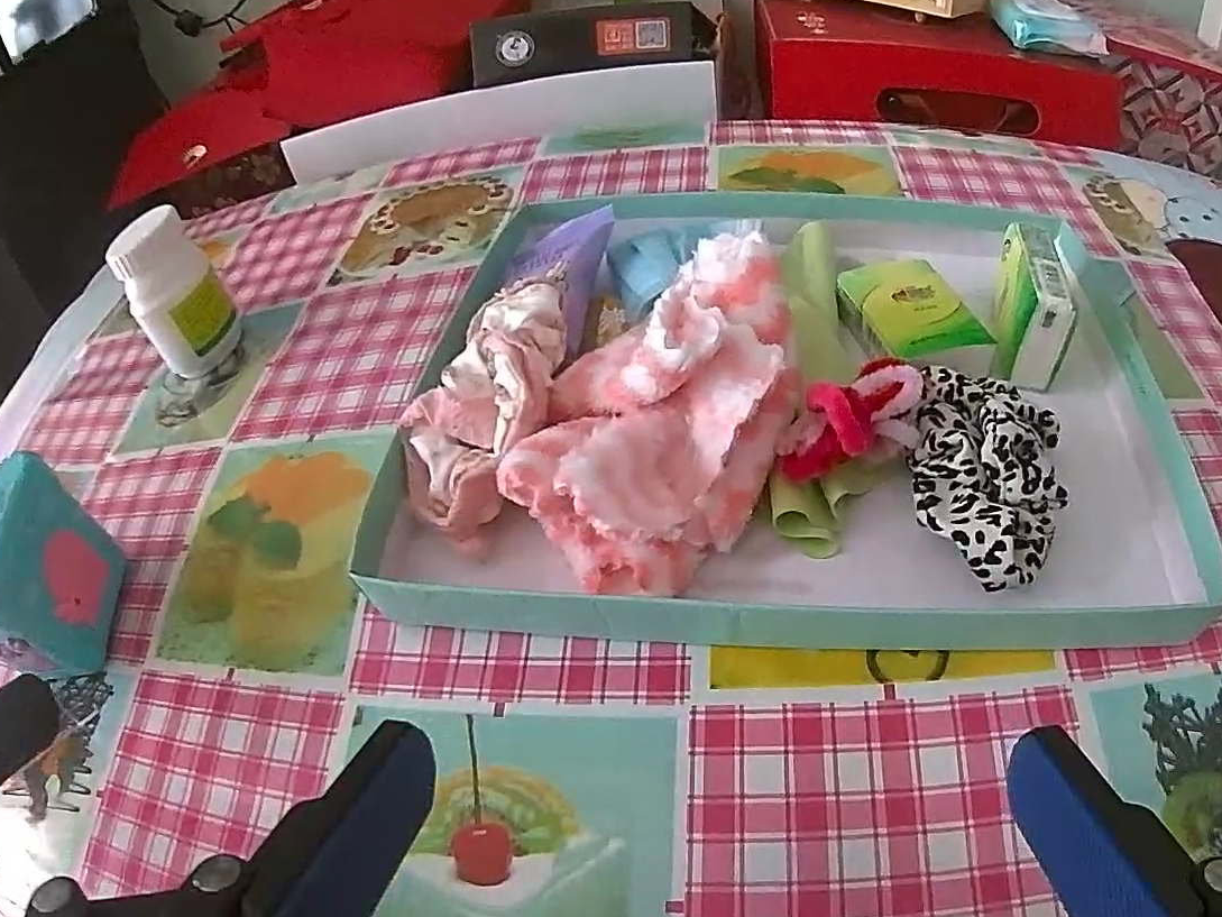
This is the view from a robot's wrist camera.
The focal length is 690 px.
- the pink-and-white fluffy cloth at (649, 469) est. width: 0.105 metres
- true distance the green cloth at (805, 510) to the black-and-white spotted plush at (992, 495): 0.062 metres
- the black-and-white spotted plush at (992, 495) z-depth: 0.211 metres
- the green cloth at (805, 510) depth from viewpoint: 0.219 metres
